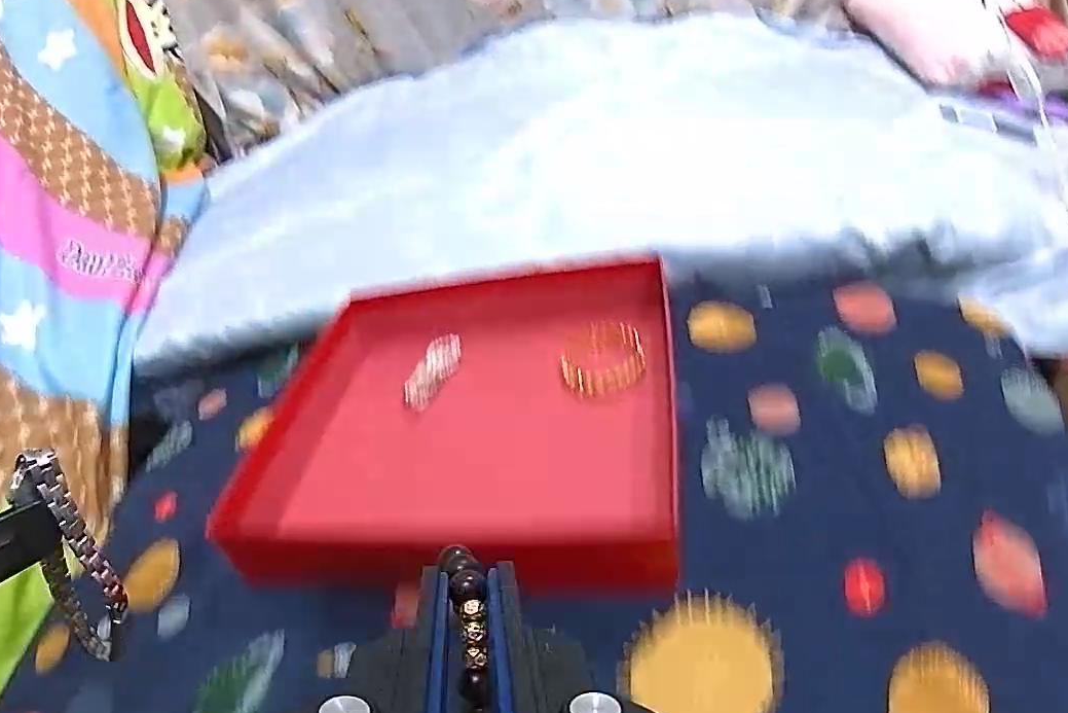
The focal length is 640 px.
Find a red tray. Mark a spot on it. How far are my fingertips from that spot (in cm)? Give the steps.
Where the fingertips would meet: pixel (474, 608), depth ≈ 12.9 cm
Red tray: pixel (354, 485), depth ≈ 39.3 cm
Ahead = object depth - fingertip depth = 39.3 - 12.9 = 26.4 cm
Right of the fingertips ≈ -7.3 cm
Down from the fingertips ≈ -0.4 cm
Total distance = √(ahead² + right² + down²) = √(26.4² + (-7.3)² + (-0.4)²) = 27.4 cm
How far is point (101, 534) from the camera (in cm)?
43.5
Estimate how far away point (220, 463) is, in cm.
45.7
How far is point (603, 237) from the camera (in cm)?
47.6
